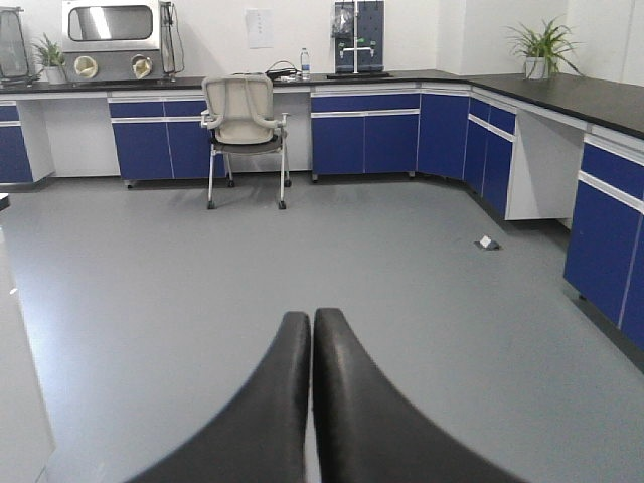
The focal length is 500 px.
Relative to the camera, the surface at [406, 171] sits at a depth of 3.73 m.
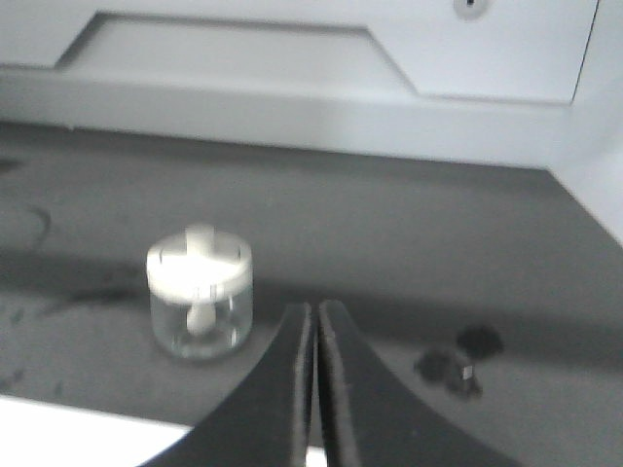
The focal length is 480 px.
Relative to the camera, the surface at [617, 151] sits at a depth of 0.70 m.
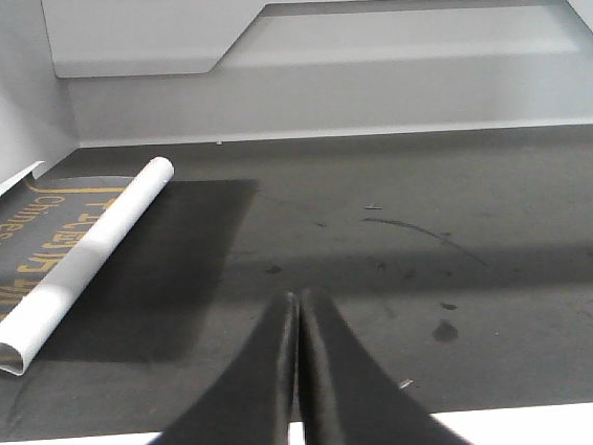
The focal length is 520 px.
Relative to the camera, the surface at [567, 10] sits at a depth of 0.91 m.
